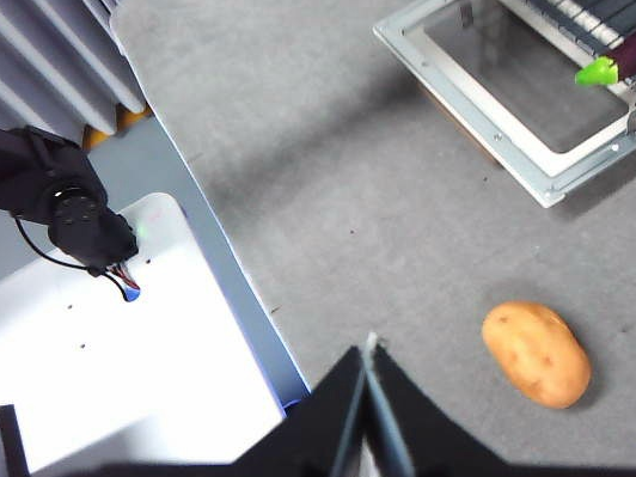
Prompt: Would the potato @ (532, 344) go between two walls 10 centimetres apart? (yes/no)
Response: Yes.

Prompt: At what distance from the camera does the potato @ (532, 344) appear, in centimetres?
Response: Maybe 41.2 centimetres.

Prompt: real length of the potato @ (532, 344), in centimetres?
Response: Estimated 9.0 centimetres.

